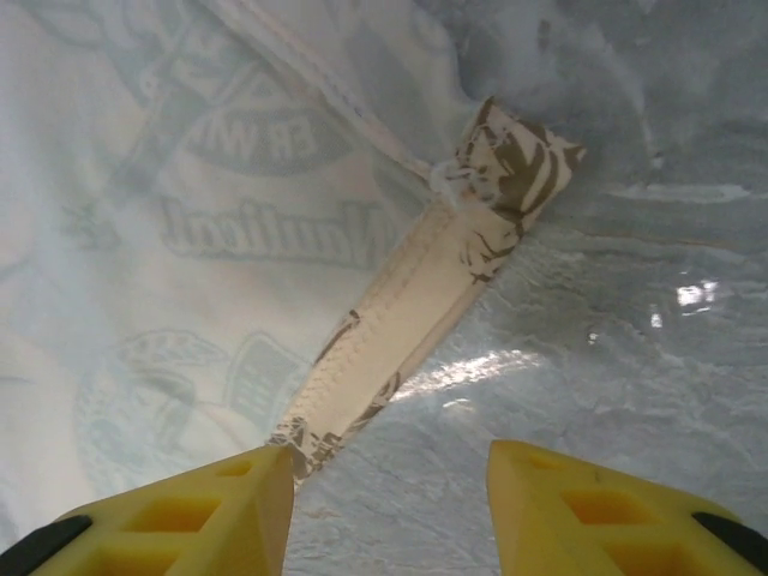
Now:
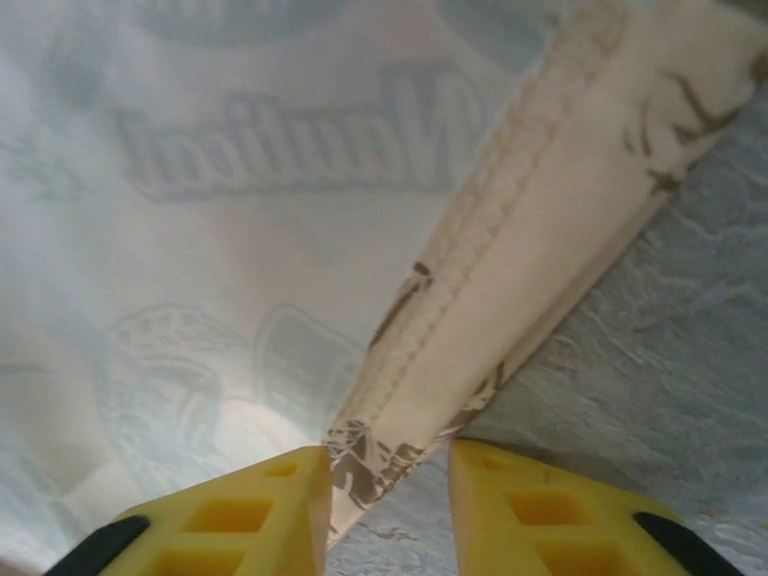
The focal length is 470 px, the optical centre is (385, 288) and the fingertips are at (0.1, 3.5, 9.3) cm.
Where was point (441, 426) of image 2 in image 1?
[355, 419]
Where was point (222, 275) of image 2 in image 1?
[216, 310]
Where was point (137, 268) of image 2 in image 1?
[149, 301]
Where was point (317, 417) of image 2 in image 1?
[270, 415]
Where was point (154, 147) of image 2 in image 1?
[185, 222]
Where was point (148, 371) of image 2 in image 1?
[135, 381]
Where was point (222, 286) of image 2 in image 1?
[215, 317]
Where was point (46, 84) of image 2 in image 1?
[120, 175]
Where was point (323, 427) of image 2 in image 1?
[274, 423]
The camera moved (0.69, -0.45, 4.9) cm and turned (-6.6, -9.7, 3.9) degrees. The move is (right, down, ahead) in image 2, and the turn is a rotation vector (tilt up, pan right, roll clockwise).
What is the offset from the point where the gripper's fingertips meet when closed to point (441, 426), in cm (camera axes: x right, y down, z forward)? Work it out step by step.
Match in image 1: (355, 419)
Lens distortion: small
With the camera's turn undone = (355, 419) rotated by (6.6, 9.7, -3.9) degrees = (442, 362)
Disparity in y = 362 − 426 = -64 px
Pixels from centre = 362 − 288 = 74 px
Depth = (focal length × move down − pixels from centre × move ahead) ÷ disparity = (470 × (-0.45) − 74 × 4.9) ÷ (-64) = (-211.5 − 362.6) ÷ (-64) = -574.1 ÷ (-64) = 9.0 cm
Right of the camera = (x − centre x) × depth ÷ focal length = (441 − 385) × 9.0 ÷ 470 = 1.1 cm
Down from the camera = (y − centre y) × depth ÷ focal length = (426 − 288) × 9.0 ÷ 470 = 2.6 cm
Offset = (right, down, depth) − fingertips = (1.1, 2.6, 9.0) − (0.1, 3.5, 9.3) = (1.0, -0.9, -0.3) cm
Would closing now pinch that exact spot? yes
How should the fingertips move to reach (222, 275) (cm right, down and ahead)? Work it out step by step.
Match in image 1: (216, 310)
Lens distortion: small
With the camera's turn undone = (216, 310) rotated by (6.6, 9.7, -3.9) degrees = (301, 264)
Disparity in x = 301 − 222 = 79 px
Pixels from centre = 301 − 385 = -84 px
Depth = (focal length × move right − pixels from centre × move ahead) ÷ disparity = (470 × 0.69 − (-84) × 4.9) ÷ 79 = (324.3 − (-411.6)) ÷ 79 = 735.9 ÷ 79 = 9.3 cm
Right of the camera = (x − centre x) × depth ÷ focal length = (222 − 385) × 9.3 ÷ 470 = -3.2 cm
Down from the camera = (y − centre y) × depth ÷ focal length = (275 − 288) × 9.3 ÷ 470 = -0.3 cm
Offset = (right, down, depth) − fingertips = (-3.2, -0.3, 9.3) − (0.1, 3.5, 9.3) = (-3.3, -3.8, 0.0) cm
Would closing now pinch that exact spot? no
